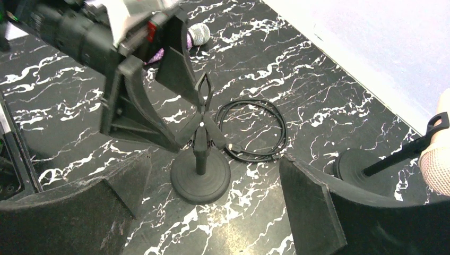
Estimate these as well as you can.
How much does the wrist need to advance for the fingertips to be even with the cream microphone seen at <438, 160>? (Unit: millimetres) Around 38 millimetres forward.
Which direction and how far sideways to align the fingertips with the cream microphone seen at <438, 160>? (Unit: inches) That's 9 inches to the right.
